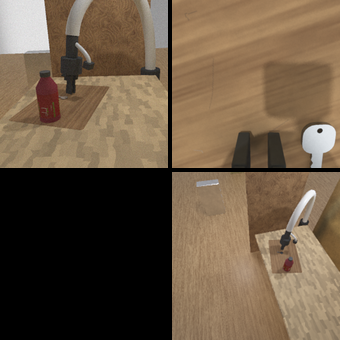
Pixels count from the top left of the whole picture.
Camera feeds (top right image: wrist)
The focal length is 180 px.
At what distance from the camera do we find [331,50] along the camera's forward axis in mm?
110

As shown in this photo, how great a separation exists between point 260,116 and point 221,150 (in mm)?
39

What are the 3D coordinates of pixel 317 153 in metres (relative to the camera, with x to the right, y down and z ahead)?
(0.044, 0.051, 0.128)

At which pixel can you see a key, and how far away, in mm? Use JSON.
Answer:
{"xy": [317, 141], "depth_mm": 124}

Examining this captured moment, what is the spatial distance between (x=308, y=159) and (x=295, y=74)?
0.068 meters

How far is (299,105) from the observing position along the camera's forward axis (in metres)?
0.119

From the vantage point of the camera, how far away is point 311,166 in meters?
0.131

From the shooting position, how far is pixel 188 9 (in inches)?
3.81

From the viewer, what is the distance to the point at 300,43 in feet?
0.351

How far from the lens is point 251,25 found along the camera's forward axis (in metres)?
0.102

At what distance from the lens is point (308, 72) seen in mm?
113

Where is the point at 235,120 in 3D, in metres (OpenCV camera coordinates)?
(-0.014, 0.025, 0.119)

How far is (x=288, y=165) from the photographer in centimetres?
13.4
